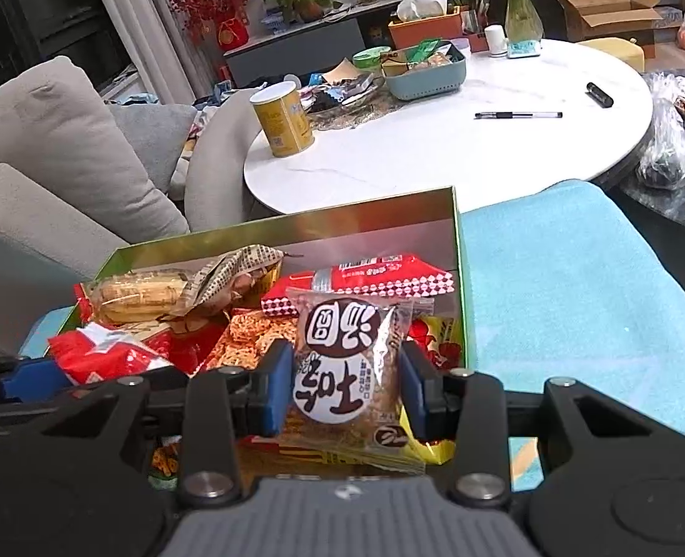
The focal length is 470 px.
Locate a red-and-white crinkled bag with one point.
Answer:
(109, 356)

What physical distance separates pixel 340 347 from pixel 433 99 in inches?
30.32

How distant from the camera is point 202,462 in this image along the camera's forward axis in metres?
0.064

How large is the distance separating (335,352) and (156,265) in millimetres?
267

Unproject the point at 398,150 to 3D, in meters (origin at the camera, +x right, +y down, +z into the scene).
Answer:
(0.086, -0.195, 0.688)

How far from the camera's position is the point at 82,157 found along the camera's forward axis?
449mm

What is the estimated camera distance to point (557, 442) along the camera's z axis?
0.241 feet

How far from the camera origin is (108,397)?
0.083 m

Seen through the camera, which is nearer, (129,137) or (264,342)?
(264,342)

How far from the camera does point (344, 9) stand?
1.932 meters

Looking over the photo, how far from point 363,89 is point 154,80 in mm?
1533

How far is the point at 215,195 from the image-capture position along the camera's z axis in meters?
0.723

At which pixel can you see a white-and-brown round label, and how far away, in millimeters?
(346,368), 133 millimeters

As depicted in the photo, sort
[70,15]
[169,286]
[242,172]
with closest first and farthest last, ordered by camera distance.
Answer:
[169,286] < [242,172] < [70,15]

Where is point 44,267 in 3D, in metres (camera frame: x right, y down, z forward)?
(-0.310, -0.005, 0.412)

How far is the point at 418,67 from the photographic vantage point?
0.798 metres

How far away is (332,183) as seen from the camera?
2.215 ft

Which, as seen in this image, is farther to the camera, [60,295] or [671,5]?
[671,5]

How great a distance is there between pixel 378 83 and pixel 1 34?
151.6cm
